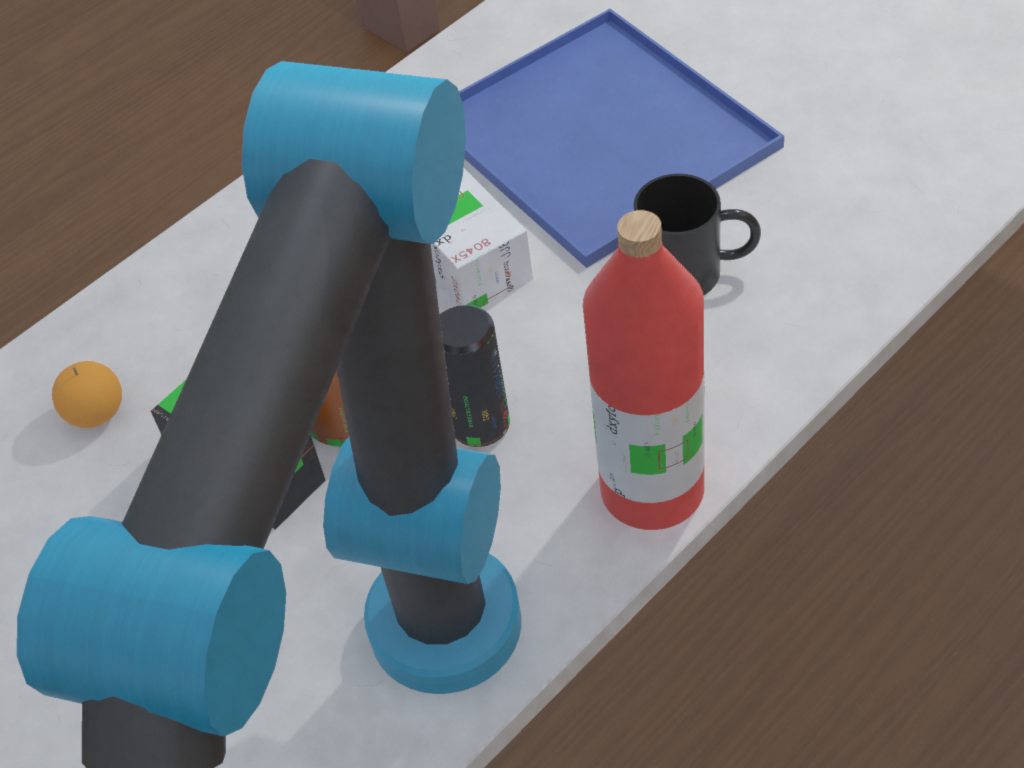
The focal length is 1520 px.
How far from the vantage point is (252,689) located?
2.540 ft

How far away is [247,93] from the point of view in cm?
311.0

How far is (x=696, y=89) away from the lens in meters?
1.59

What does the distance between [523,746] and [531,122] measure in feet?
3.15

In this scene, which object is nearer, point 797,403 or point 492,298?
point 797,403

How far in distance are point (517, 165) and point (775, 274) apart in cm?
29.6

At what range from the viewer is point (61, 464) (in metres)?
1.36

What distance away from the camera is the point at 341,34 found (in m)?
3.20

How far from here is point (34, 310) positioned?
2779 mm

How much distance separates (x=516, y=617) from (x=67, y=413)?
1.512ft

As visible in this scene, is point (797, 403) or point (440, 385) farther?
point (797, 403)

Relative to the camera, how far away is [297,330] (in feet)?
2.62

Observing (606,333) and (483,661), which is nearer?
(606,333)

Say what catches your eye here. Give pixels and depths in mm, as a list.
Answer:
- bottle (647, 379): 1105 mm
- tray (603, 130): 1567 mm

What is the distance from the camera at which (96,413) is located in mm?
1355

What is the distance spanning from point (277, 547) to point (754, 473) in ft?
1.34

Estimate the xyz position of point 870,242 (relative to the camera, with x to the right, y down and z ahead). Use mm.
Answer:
(338, -134, 1436)

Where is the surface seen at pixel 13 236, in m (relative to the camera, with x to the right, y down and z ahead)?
(-0.954, -0.282, 2.910)
